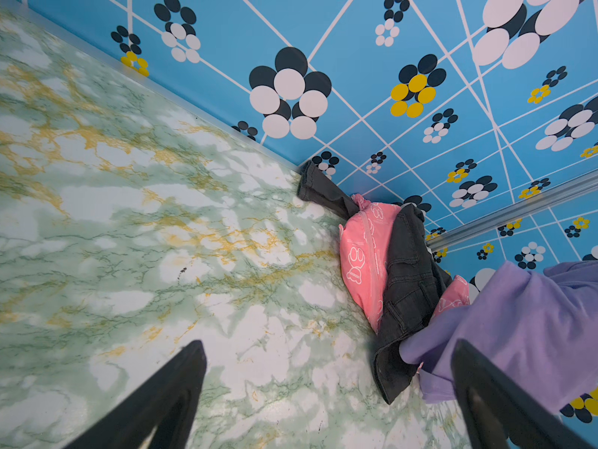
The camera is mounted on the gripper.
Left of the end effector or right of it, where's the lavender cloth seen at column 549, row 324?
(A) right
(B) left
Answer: (A) right
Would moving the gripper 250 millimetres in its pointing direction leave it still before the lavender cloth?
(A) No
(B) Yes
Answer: (A) No
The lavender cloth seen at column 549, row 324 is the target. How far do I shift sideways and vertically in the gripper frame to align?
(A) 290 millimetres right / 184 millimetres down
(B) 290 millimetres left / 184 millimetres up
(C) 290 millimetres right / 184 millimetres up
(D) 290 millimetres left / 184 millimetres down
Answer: (A) 290 millimetres right / 184 millimetres down
